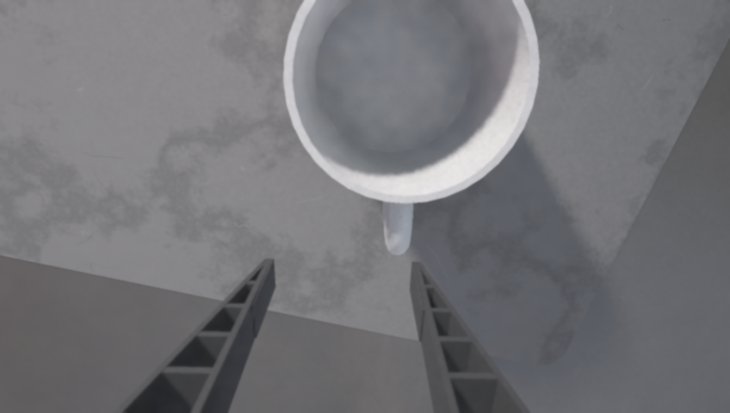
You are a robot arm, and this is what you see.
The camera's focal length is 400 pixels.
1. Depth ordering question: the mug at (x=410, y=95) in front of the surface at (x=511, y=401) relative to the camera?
No
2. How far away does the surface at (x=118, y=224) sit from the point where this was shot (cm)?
24.1 centimeters or so.
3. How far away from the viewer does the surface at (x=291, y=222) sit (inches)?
Somewhere near 9.5 inches.
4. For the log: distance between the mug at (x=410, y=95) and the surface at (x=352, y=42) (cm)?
My estimate is 4.0 centimeters.
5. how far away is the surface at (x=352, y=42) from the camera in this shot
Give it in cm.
Looks like 20.4 centimeters.
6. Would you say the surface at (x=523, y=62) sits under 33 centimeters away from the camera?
Yes
